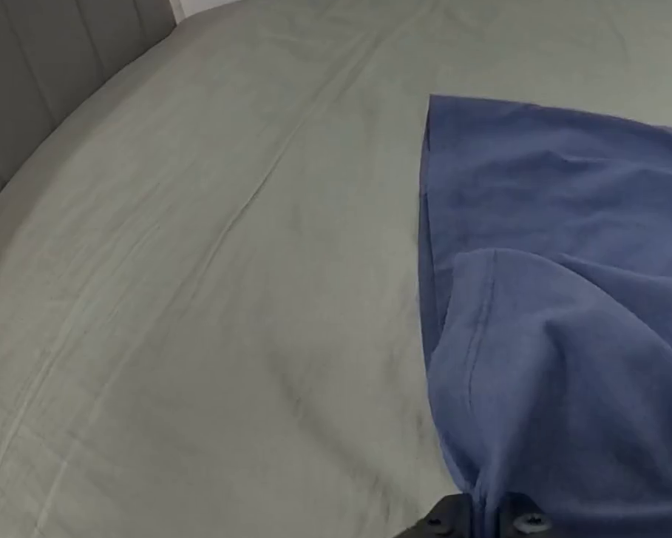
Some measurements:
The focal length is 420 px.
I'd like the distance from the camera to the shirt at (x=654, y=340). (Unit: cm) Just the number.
12.9
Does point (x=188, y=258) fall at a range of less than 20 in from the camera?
Yep
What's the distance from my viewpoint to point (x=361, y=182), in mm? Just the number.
277
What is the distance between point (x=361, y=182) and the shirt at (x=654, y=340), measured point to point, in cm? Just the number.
20.1
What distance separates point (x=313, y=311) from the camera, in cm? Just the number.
21.6
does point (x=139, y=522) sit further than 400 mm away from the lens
Nope
